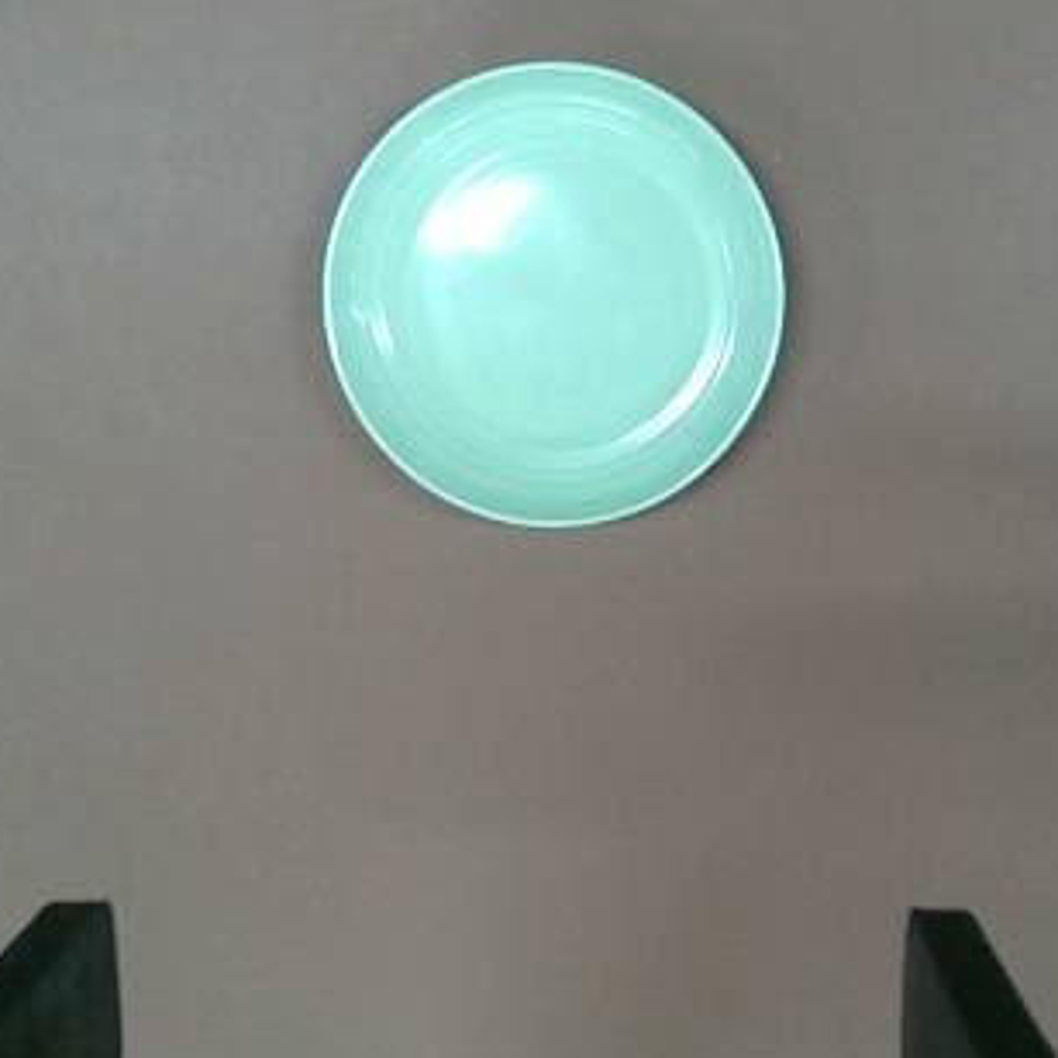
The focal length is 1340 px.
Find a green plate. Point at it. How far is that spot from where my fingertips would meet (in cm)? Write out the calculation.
Where the fingertips would meet: pixel (509, 984), depth: about 16.4 cm
Green plate: pixel (556, 298), depth: about 59.8 cm
Ahead = object depth - fingertip depth = 59.8 - 16.4 = 43.4 cm
Right of the fingertips: about -0.6 cm
Down from the fingertips: about -14.3 cm
Straight-line distance = sqrt(ahead^2 + right^2 + down^2) = sqrt(43.4^2 + (-0.6)^2 + (-14.3)^2) = 45.7 cm
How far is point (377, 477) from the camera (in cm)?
61.8
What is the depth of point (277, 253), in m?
0.603
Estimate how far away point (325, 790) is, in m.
0.644
